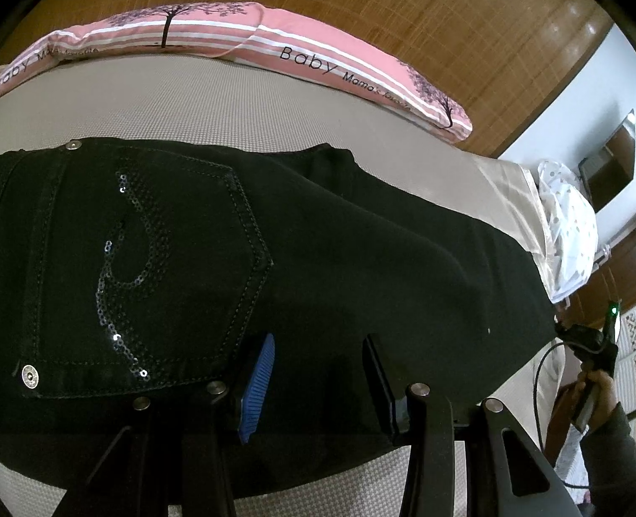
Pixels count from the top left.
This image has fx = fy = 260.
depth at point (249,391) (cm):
7.4
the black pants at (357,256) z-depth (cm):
17.4
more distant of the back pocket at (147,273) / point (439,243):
point (439,243)
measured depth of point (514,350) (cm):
22.0
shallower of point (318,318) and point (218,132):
point (318,318)
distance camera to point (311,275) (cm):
15.3
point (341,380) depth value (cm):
12.8
